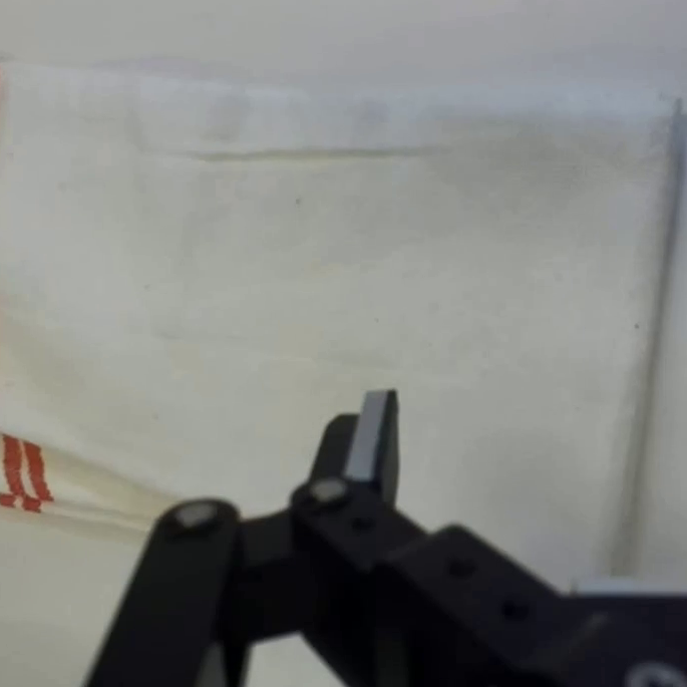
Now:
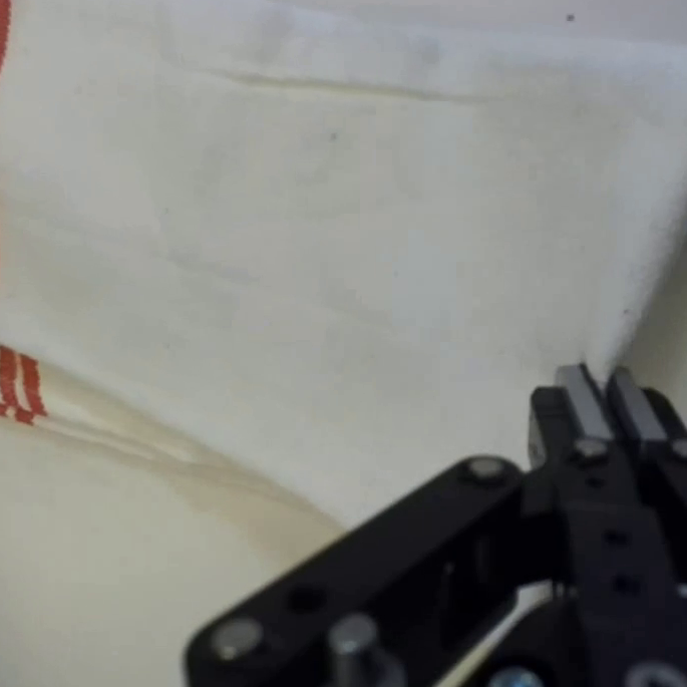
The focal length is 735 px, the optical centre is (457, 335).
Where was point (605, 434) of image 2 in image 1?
on the gripper
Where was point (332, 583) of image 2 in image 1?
on the gripper
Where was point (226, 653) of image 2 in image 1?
on the gripper
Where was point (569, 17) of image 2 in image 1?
out of view
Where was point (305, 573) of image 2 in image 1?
on the gripper
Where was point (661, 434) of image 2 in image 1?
on the gripper
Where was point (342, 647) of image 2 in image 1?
on the gripper
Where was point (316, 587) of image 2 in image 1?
on the gripper
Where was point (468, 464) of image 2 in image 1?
on the gripper
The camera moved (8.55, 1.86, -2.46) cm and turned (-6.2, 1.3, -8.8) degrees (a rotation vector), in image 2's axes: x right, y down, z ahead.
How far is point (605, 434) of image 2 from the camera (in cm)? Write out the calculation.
Match in image 1: it moves with the camera, so can't triangulate
Depth ≈ 13.6 cm
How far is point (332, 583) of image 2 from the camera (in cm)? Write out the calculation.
Match in image 1: it moves with the camera, so can't triangulate
Depth ≈ 9.5 cm
